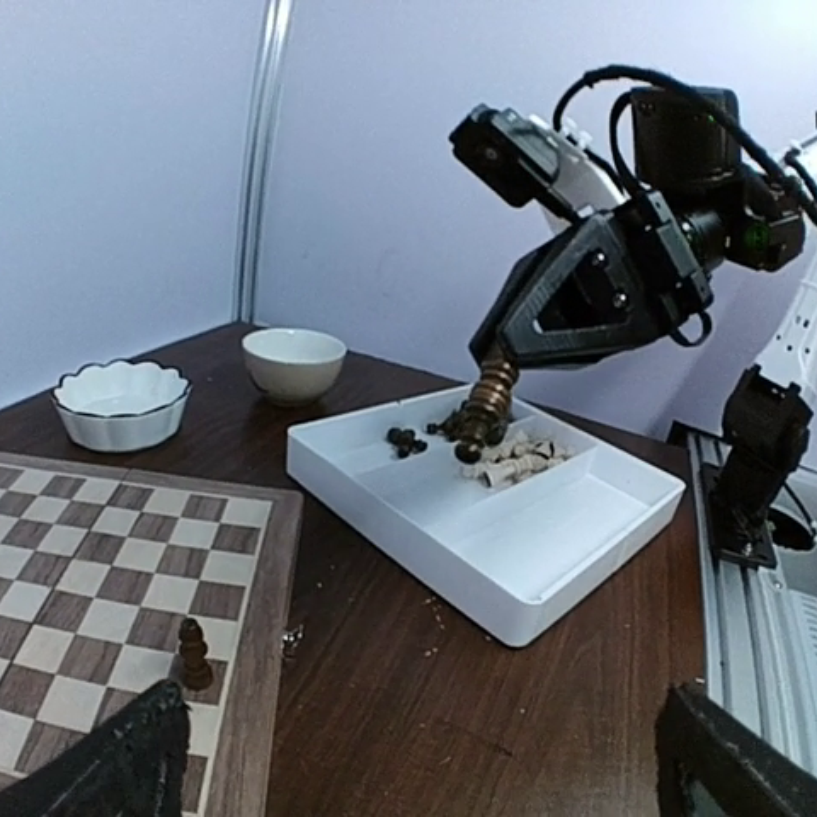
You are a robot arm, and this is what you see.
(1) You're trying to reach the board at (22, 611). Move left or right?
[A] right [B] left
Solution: [B] left
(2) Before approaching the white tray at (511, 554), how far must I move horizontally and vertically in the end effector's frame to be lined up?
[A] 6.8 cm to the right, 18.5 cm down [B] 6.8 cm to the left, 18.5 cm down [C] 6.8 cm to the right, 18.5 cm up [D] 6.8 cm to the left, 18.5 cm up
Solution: [A] 6.8 cm to the right, 18.5 cm down
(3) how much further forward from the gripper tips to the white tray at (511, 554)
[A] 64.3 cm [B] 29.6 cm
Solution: [B] 29.6 cm
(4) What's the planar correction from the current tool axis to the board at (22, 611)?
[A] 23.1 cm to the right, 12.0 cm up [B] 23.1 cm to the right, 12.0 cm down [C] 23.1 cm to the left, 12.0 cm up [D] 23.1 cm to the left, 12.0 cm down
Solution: [D] 23.1 cm to the left, 12.0 cm down
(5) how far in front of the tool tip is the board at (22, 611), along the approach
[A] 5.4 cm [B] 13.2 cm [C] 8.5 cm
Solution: [B] 13.2 cm
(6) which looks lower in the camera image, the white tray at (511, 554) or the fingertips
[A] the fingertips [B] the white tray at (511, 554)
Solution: [A] the fingertips
